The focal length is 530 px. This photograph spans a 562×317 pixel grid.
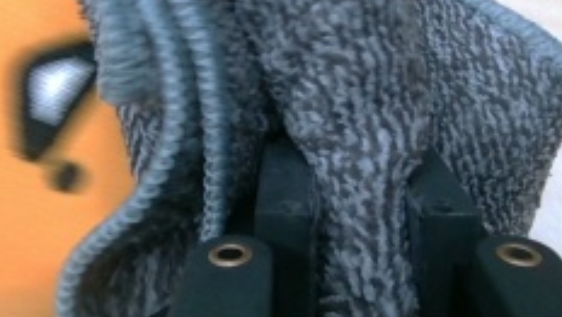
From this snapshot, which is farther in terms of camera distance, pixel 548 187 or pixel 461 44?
pixel 548 187

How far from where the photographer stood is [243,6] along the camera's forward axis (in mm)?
84

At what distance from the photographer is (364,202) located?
0.08 metres

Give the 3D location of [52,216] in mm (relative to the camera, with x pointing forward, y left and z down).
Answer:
(98, 42, 11)

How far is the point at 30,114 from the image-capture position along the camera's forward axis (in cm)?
10.0

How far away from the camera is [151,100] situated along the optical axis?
0.09 metres

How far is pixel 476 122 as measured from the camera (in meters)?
0.09

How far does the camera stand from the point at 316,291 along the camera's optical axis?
8.0 centimetres

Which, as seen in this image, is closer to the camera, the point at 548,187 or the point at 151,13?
the point at 151,13

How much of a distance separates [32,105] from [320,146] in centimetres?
5.6

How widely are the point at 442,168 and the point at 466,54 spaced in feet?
0.08

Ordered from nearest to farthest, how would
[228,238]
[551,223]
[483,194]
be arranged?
[228,238] < [483,194] < [551,223]

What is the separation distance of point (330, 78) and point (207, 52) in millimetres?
20

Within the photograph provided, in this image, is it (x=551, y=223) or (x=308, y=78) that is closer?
(x=308, y=78)

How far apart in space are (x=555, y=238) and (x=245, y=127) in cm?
11.4

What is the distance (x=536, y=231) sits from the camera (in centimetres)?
15.8

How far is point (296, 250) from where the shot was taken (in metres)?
0.07

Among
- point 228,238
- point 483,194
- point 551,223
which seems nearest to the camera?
point 228,238

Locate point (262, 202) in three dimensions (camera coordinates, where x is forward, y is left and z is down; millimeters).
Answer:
(77, 3, 6)

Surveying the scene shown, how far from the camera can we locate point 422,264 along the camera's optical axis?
7.5cm

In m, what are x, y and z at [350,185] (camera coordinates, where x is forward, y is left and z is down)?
(0.082, -0.011, 0.004)

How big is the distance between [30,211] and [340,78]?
0.06 meters
